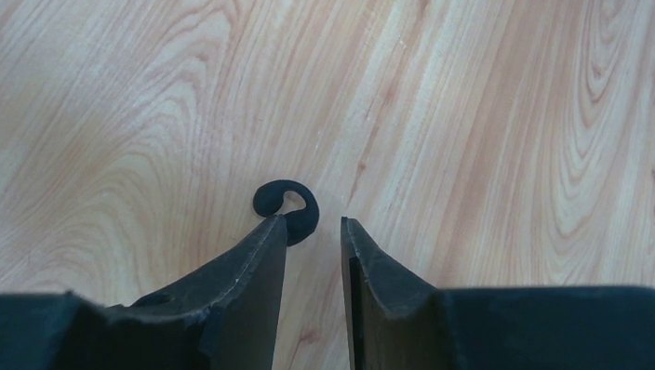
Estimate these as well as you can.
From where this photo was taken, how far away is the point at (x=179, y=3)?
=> 15.9 centimetres.
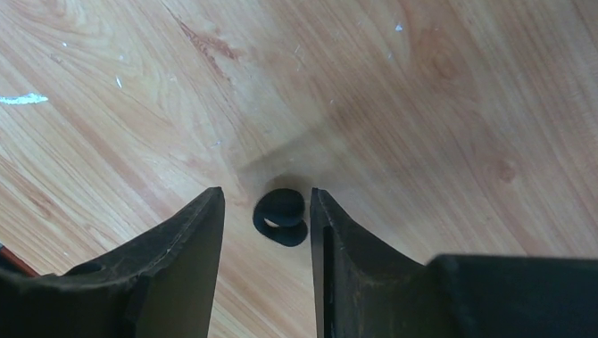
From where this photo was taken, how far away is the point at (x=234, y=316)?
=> 22.0 centimetres.
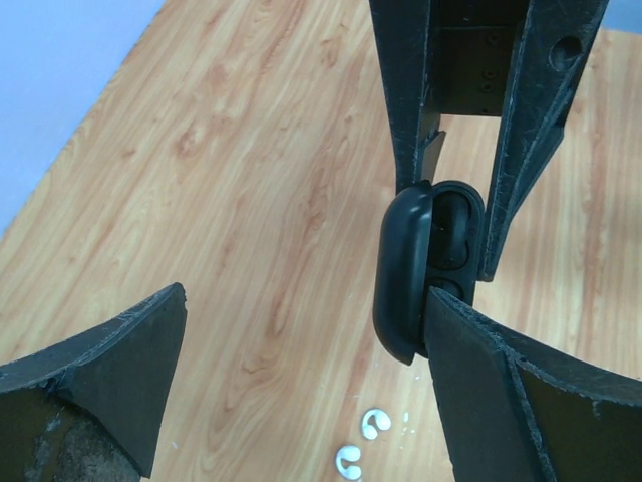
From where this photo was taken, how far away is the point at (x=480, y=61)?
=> 17.2 centimetres.
